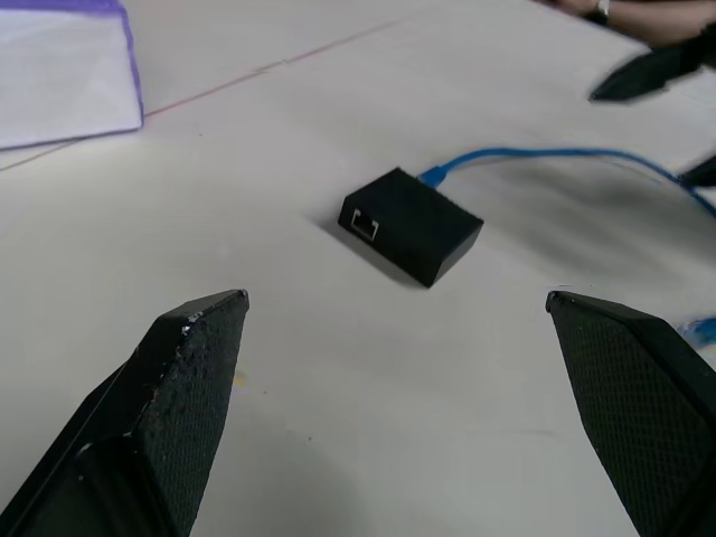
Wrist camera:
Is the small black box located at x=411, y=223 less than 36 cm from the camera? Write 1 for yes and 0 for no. 1
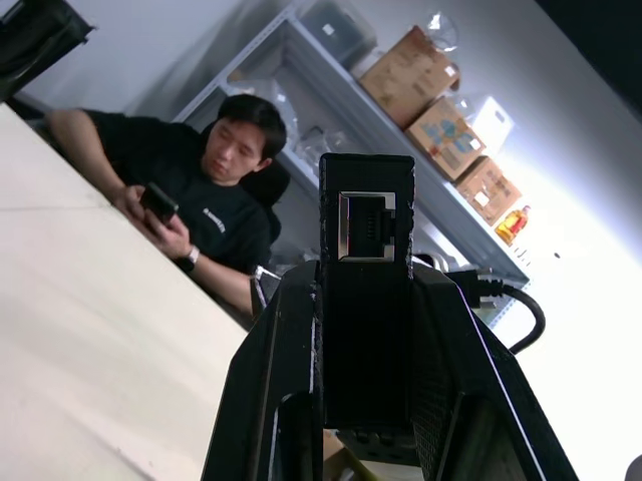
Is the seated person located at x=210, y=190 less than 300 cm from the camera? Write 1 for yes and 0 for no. 1
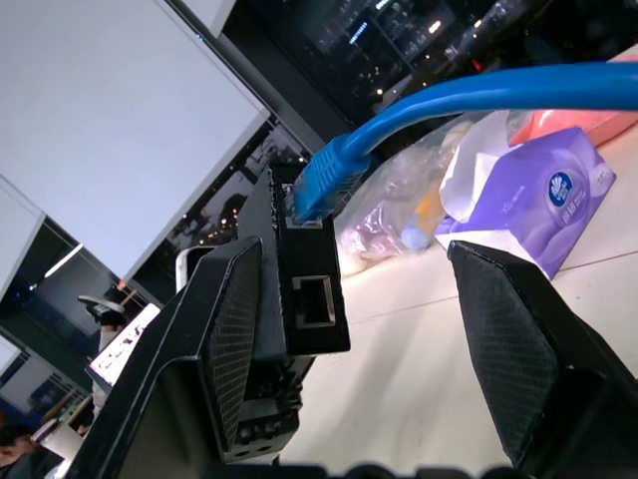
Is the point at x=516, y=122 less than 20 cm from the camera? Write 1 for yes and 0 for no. 0
